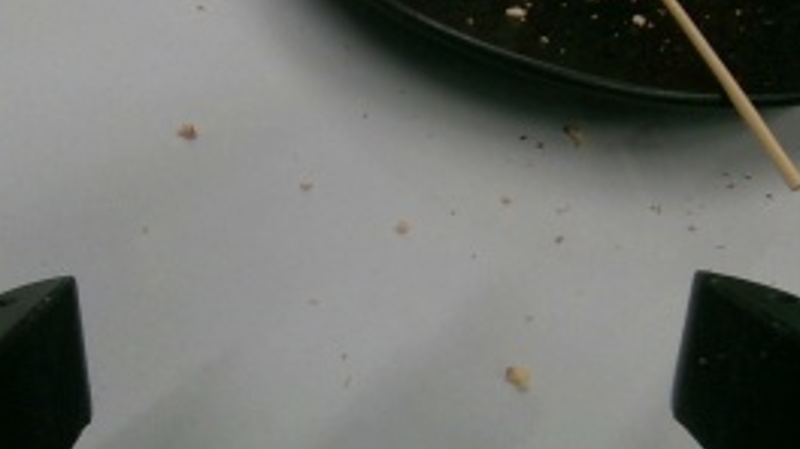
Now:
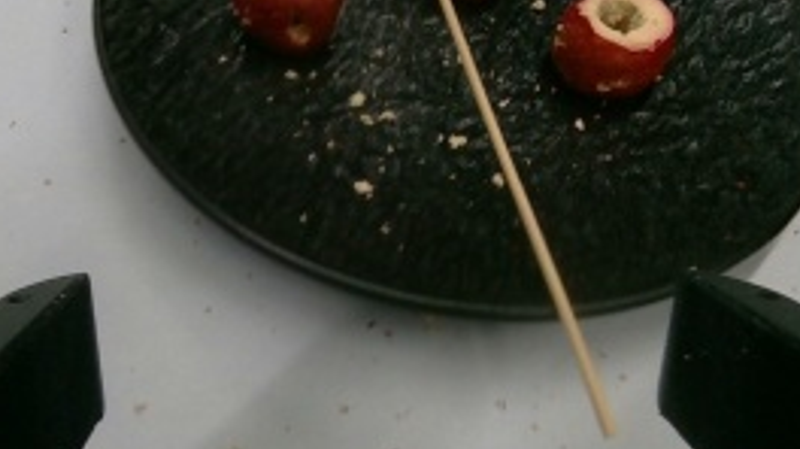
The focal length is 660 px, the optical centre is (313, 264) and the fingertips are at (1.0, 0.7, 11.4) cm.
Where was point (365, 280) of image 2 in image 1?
[535, 59]
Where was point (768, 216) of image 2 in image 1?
out of view
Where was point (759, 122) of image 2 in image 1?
out of view
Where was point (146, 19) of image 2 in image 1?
out of view
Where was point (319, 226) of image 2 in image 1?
[484, 30]
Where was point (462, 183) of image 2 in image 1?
[604, 21]
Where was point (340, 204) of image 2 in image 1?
[498, 22]
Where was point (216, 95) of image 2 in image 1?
out of view
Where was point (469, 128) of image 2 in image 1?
out of view
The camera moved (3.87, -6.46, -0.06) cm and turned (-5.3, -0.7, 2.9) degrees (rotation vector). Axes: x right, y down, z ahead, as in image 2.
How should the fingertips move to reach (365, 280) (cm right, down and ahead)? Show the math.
Same point in image 1: (535, 59)
Lens distortion: small
Without the rotation = (535, 59) rotated by (5.3, 0.7, -2.9) degrees = (539, -23)
Disparity in y = -23 - 280 = -303 px
Pixels from centre = -23 - 264 = -287 px
Depth = (focal length × move down - pixels from centre × move ahead) / disparity = (660 × (-6.46) - (-287) × (-0.06)) / (-303) = (-4263.6 - 17.22) / (-303) = -4280.82 / (-303) = 14.1 cm
Right of the camera = (x - centre x) × depth / focal length = (365 - 313) × 14.1 / 660 = 1.1 cm
Down from the camera = (y - centre y) × depth / focal length = (280 - 264) × 14.1 / 660 = 0.3 cm
Offset = (right, down, depth) - fingertips = (1.1, 0.3, 14.1) - (1.0, 0.7, 11.4) = (0.1, -0.4, 2.7) cm
Would the fingertips close on that exact spot? no
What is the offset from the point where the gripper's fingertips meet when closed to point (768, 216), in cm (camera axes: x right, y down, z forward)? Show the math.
Same point in image 1: out of view, so can't triangulate
Estimated depth ≈ 15.5 cm
Right of the camera = (x - centre x) × depth / focal length = (768 - 313) × 15.5 / 660 = 10.7 cm
Down from the camera = (y - centre y) × depth / focal length = (216 - 264) × 15.5 / 660 = -1.1 cm
Offset = (right, down, depth) - fingertips = (10.7, -1.1, 15.5) - (1.0, 0.7, 11.4) = (9.7, -1.8, 4.1) cm
Would the fingertips close on that exact spot? no
